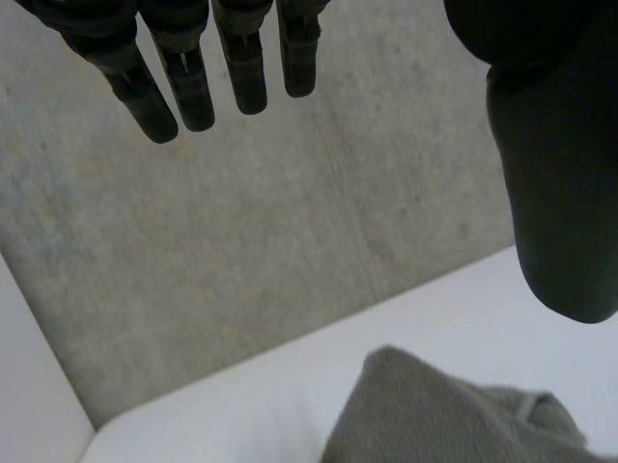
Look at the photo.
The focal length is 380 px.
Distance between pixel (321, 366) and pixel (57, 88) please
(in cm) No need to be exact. 60 cm
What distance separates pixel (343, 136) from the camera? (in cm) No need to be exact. 69 cm
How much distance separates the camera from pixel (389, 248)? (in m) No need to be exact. 0.74 m
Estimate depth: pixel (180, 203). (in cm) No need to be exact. 65 cm
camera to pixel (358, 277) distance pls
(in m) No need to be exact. 0.73 m
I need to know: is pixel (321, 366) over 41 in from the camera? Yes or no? No
